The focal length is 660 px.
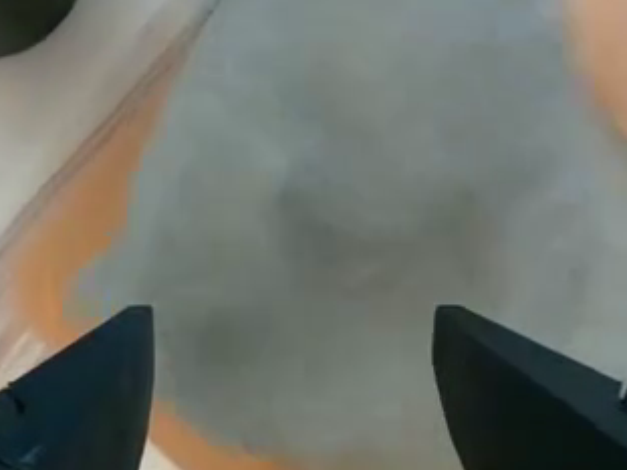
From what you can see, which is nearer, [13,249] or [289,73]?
[289,73]

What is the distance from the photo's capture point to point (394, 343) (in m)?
0.19

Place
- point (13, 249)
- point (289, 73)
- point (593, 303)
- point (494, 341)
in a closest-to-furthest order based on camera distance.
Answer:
1. point (494, 341)
2. point (289, 73)
3. point (593, 303)
4. point (13, 249)

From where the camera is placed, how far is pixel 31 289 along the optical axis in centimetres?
24.8

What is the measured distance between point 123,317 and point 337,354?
9.8 cm

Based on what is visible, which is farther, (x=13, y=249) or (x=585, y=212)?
(x=13, y=249)

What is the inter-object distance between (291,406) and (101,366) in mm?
113

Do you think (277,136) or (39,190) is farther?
(39,190)

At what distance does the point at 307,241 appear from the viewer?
0.17 metres

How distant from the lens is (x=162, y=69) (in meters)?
0.26

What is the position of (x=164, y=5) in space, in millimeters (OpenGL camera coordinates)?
(-63, 97, -267)

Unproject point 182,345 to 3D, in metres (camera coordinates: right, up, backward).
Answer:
(-0.036, -0.030, -0.174)

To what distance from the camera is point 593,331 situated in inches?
7.46

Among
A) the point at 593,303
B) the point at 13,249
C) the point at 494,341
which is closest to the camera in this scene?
the point at 494,341

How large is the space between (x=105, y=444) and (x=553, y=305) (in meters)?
0.14

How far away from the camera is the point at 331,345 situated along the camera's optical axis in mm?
184

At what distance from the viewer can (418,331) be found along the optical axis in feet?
0.61

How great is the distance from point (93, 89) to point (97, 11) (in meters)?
0.04

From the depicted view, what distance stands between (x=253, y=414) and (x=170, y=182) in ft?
0.22

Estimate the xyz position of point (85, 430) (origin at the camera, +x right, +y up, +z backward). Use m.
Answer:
(-0.025, -0.021, -0.068)

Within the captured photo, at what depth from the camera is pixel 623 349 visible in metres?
0.19

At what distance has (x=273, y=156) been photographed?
0.17 m

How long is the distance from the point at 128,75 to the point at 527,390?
225 millimetres
